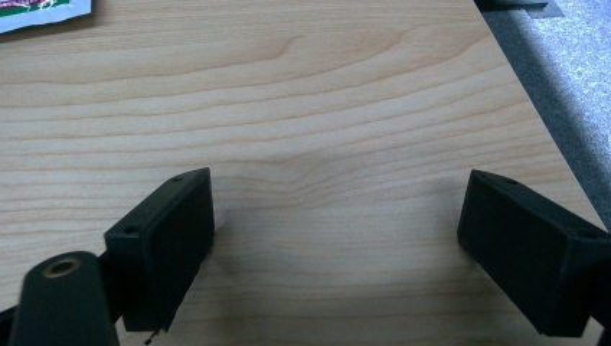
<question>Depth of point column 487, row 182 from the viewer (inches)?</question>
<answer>About 3.1 inches.</answer>
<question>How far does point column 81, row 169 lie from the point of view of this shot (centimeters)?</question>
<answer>About 11.3 centimeters.</answer>
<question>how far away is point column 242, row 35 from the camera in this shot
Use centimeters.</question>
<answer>About 14.6 centimeters.</answer>
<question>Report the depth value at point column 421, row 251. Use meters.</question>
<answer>About 0.100 meters.</answer>
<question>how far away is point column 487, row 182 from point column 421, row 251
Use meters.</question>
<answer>About 0.032 meters.</answer>
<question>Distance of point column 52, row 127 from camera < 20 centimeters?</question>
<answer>Yes.</answer>
